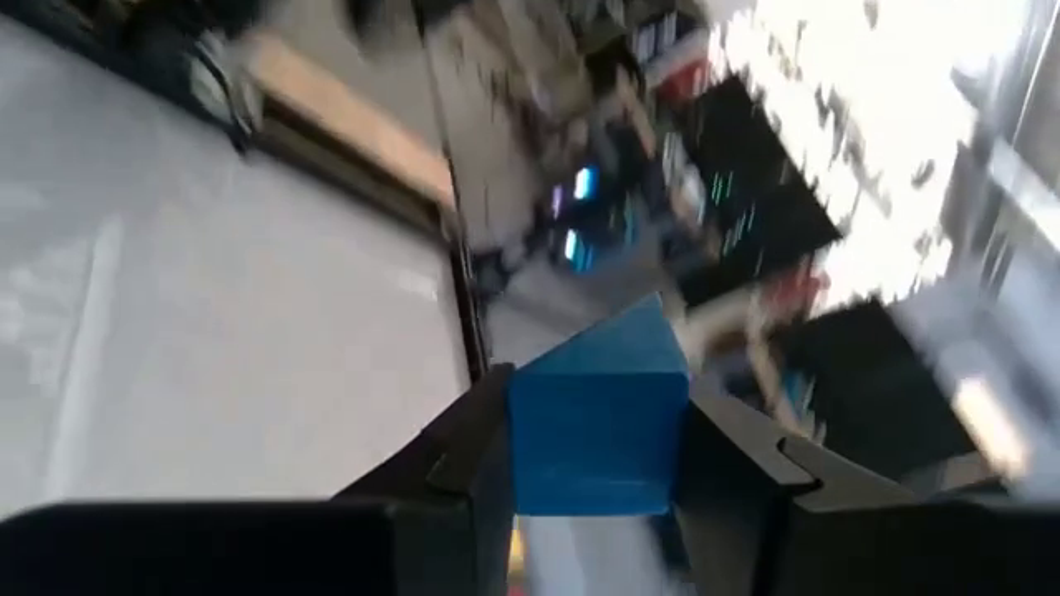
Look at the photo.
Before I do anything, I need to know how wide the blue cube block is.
1.1 inches.
